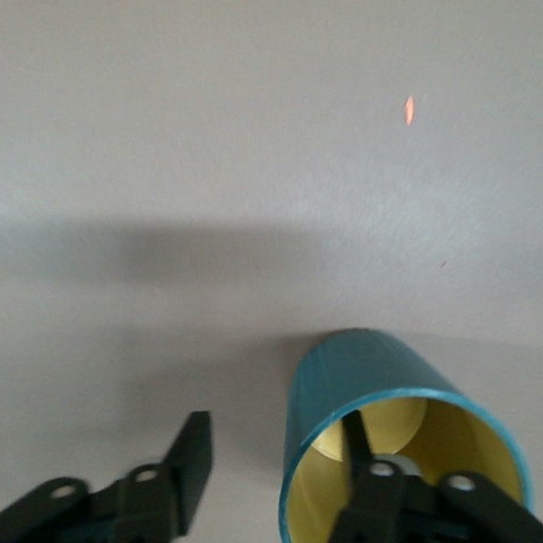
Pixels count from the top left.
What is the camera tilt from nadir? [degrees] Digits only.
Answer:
5
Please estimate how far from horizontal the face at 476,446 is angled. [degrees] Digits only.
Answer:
90
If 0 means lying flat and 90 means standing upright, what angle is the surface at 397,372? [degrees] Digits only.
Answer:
90
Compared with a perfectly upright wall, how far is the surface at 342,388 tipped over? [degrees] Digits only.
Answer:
0
